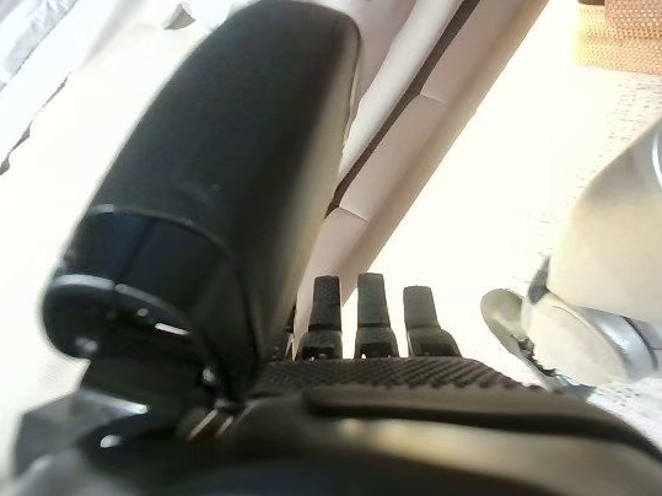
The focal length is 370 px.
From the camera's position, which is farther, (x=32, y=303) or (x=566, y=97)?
(x=566, y=97)

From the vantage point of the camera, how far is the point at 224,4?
48.2cm

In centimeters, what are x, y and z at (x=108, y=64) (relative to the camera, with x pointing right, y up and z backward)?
(-36.6, 30.2, -61.7)

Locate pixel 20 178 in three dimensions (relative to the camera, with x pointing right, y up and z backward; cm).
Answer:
(-48.8, 10.9, -57.6)

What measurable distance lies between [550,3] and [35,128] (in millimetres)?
929

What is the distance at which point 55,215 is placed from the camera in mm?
494

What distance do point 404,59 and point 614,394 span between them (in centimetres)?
58.1

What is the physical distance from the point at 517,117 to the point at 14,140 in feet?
3.149

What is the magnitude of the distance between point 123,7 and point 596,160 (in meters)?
0.902

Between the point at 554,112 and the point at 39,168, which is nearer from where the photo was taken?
the point at 39,168

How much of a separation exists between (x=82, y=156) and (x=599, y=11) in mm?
851

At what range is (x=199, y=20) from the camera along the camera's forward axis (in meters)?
0.529

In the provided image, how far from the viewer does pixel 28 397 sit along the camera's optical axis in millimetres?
433

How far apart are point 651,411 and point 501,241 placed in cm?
33.5

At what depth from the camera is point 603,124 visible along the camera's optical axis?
72.6 cm

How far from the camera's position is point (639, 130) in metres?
0.693

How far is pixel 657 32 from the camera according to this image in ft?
2.066

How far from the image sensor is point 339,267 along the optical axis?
56.5 centimetres

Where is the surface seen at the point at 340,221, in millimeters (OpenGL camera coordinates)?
(14, 42, -568)

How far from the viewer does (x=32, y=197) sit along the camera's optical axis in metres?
0.536
